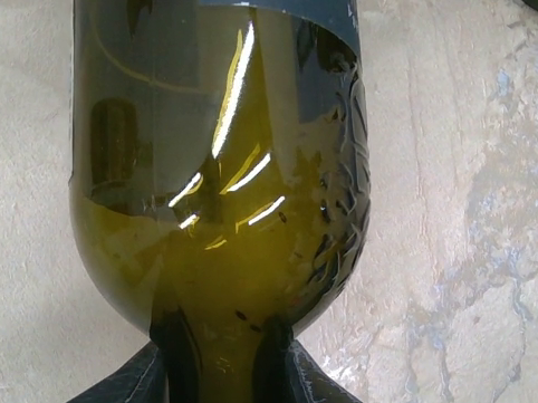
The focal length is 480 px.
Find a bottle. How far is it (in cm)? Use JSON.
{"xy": [219, 180], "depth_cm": 9.3}
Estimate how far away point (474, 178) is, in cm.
25.8
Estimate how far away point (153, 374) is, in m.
0.106
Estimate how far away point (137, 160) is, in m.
0.094
